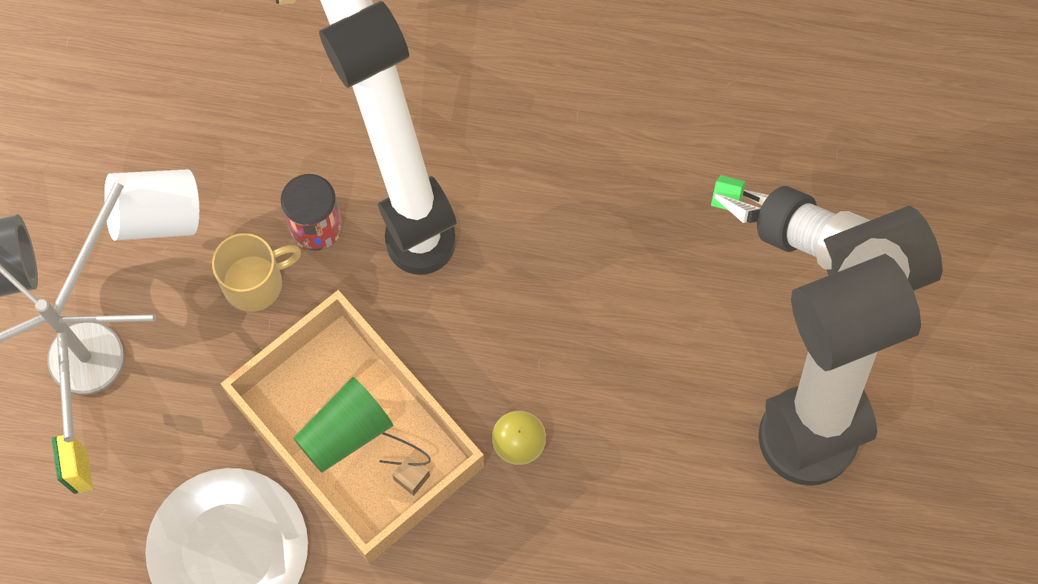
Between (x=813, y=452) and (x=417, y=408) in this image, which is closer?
(x=813, y=452)

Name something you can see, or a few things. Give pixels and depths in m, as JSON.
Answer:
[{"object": "block", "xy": [411, 475], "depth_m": 2.212}]

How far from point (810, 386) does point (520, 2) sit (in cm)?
79.0

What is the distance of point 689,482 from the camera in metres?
2.251

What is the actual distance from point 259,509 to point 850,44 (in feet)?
3.559

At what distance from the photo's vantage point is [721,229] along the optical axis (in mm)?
2367

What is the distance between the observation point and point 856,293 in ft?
6.025

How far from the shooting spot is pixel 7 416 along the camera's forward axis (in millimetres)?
2270

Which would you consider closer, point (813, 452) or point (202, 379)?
point (813, 452)

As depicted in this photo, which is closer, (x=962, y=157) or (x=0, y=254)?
(x=0, y=254)

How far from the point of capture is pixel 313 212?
2251 millimetres

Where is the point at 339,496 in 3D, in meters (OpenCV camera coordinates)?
(-0.239, 0.273, 2.237)

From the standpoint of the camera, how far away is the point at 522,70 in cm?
244.3

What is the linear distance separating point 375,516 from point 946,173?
0.945 meters

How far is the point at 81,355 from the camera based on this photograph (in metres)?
2.250

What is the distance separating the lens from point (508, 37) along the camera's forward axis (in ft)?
8.069

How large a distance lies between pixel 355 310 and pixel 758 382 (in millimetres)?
559

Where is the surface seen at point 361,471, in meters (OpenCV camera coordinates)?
(-0.211, 0.241, 2.248)
